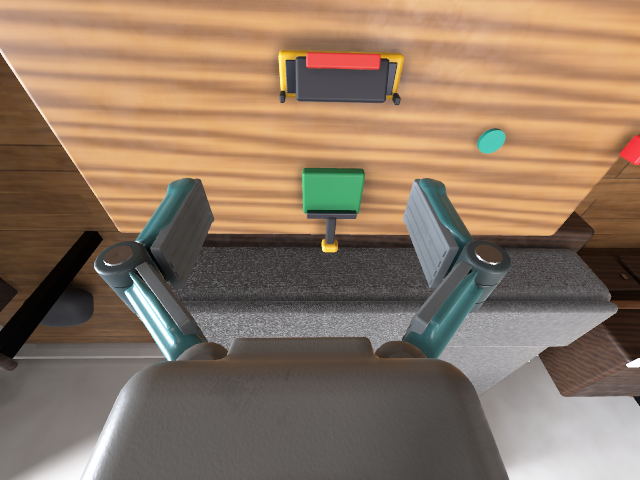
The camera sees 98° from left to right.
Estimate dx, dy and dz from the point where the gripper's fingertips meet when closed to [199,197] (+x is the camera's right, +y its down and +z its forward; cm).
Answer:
(-4.8, 0.1, -1.2)

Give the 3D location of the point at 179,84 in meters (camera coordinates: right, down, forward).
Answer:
(-0.219, -0.242, 0.433)

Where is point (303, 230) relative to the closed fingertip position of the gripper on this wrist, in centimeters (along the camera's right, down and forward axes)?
(-3.3, -0.3, 52.2)

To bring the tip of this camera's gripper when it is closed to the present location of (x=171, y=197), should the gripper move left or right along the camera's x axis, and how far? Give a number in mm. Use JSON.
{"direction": "left", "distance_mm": 55}

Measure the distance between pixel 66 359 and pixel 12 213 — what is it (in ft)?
5.735

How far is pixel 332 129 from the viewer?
1.598 ft

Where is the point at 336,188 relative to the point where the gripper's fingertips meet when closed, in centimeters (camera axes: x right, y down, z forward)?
(3.8, -8.1, 40.9)

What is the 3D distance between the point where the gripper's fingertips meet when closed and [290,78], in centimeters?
34.9

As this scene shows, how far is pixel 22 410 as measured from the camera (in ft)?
7.367

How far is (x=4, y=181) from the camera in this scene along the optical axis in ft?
4.430

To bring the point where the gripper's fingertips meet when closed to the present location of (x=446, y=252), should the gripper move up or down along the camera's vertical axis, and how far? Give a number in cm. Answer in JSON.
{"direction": "down", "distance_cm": 2.4}

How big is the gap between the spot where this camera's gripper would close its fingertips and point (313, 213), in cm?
43.7

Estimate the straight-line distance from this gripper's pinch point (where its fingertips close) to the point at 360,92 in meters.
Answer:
0.326

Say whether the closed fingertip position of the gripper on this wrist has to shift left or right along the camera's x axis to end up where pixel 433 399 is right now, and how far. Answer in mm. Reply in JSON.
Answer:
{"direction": "right", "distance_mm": 26}

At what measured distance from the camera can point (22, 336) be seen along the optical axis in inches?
46.40

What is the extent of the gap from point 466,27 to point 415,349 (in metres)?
0.489

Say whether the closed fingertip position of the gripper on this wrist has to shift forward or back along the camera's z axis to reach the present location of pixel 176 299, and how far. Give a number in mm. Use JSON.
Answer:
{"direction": "back", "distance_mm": 52}

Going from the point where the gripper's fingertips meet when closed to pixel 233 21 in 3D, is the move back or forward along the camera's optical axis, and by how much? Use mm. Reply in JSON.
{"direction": "forward", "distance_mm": 244}

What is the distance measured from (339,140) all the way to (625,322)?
5.933 ft

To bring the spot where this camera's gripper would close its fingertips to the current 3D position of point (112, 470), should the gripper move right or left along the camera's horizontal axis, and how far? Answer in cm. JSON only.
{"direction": "left", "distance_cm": 2.6}
